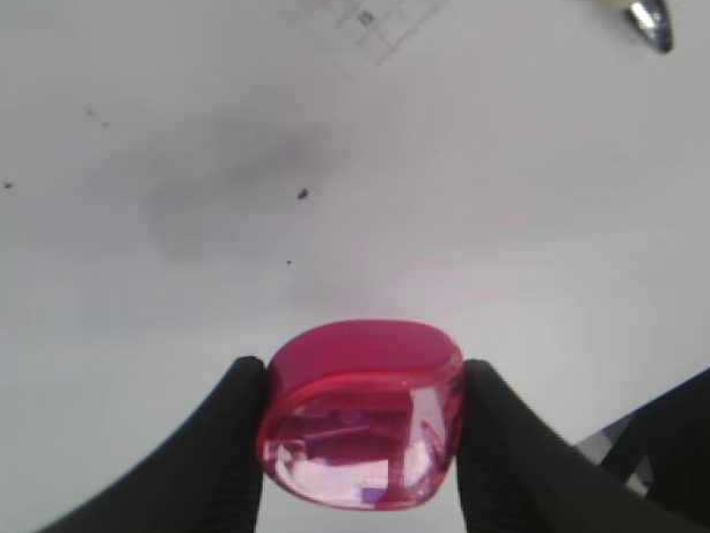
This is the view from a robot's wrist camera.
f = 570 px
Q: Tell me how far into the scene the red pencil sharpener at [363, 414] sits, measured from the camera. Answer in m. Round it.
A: 0.10 m
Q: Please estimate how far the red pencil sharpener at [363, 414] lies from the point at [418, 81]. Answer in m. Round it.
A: 0.07 m
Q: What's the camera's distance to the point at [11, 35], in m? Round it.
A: 0.11 m
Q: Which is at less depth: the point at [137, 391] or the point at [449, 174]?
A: The point at [449, 174]
